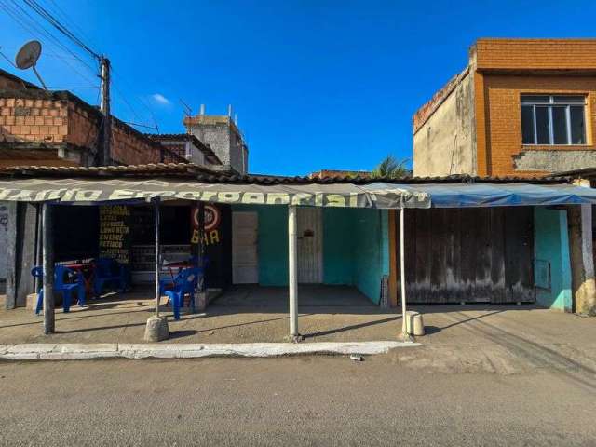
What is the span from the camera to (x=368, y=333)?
5.31 meters

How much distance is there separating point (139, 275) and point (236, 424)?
700cm

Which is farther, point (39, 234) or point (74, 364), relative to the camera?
point (39, 234)

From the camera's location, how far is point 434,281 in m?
7.52

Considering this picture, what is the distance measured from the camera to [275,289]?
9.11m

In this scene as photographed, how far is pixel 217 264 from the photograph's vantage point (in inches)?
324

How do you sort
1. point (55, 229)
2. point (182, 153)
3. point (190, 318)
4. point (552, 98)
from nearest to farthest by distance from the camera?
point (190, 318) → point (55, 229) → point (552, 98) → point (182, 153)

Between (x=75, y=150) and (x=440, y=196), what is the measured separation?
28.3 ft

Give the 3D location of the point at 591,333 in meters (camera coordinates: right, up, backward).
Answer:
(4.91, -1.84, -5.46)

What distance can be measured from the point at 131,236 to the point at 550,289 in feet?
33.4

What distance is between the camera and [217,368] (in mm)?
4254

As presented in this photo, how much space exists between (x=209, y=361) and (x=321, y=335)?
5.79 ft

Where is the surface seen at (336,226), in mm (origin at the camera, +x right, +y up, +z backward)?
(1162, -98, -9828)

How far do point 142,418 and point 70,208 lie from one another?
6.61m

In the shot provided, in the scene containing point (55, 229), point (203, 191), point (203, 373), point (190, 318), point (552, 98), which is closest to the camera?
point (203, 373)

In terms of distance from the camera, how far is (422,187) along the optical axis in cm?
641

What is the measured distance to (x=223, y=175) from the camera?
6.59 m

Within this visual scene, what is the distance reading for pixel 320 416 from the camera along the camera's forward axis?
10.1 feet

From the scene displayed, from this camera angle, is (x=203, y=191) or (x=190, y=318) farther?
(x=190, y=318)

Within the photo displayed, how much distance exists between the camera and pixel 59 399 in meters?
3.44

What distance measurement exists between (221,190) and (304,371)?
2.94 m

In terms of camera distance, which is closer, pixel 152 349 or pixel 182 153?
pixel 152 349

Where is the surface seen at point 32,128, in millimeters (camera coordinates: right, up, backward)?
(-6559, 2355, -8062)
